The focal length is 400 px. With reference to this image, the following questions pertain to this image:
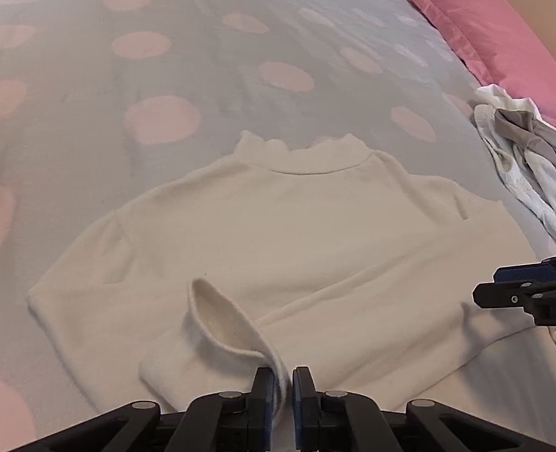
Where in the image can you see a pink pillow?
(486, 34)

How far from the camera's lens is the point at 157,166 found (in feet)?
1.00

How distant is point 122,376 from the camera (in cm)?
18.7

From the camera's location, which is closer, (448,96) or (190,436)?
(190,436)

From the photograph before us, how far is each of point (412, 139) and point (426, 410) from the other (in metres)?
0.44

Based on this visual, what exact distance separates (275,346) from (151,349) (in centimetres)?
7.3

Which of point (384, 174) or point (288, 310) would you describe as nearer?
point (288, 310)

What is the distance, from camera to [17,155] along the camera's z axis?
0.27 meters

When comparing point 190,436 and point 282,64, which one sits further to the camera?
point 282,64

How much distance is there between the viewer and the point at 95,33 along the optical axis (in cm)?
40.7

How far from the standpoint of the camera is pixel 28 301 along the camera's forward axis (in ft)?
0.66

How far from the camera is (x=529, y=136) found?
19.71 inches

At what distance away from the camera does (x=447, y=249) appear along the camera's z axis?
34.9 centimetres

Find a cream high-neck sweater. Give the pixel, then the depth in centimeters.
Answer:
(284, 226), 30.9 centimeters

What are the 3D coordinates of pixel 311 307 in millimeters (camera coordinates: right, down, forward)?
(22, 53, 254)

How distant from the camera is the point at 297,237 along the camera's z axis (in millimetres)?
305

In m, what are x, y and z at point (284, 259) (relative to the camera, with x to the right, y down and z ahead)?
(0.005, 0.024, 0.286)

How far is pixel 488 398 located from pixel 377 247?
16.1 cm

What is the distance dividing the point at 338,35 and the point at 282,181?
419mm
